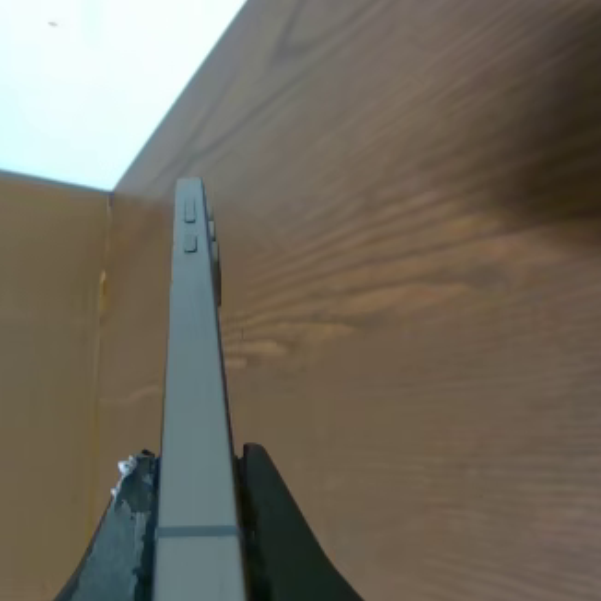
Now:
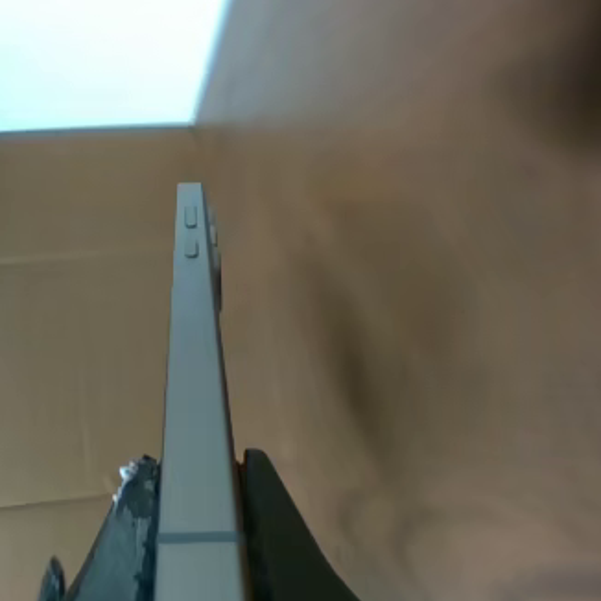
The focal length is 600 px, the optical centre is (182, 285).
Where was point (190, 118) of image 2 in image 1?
[112, 186]
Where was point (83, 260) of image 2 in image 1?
out of view
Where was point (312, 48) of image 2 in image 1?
[322, 136]
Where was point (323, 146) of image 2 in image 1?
[324, 241]
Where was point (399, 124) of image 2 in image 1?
[461, 234]
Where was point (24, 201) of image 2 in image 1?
out of view
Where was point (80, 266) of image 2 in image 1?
out of view
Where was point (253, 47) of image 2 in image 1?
[225, 124]
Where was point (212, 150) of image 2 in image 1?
[137, 222]
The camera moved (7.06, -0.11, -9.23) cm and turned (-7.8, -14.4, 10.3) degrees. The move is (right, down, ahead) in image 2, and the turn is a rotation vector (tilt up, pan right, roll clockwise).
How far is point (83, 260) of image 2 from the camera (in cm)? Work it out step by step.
In image 1: out of view, so can't triangulate
Estimated depth ≈ 97.0 cm
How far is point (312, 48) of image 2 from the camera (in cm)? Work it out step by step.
In image 1: (322, 136)
Lens distortion: small
Corrected for the turn = (322, 136) rotated by (7.8, 14.4, -10.3) degrees = (463, -15)
Disparity in x = 463 − 312 = 151 px
Pixels from centre = 463 − 182 = 281 px
Depth = (focal length × move right − pixels from centre × move ahead) ÷ disparity = (600 × 7.06 − 281 × (-9.23)) ÷ 151 = (4236 − (-2593.63)) ÷ 151 = 6829.63 ÷ 151 = 45.2 cm
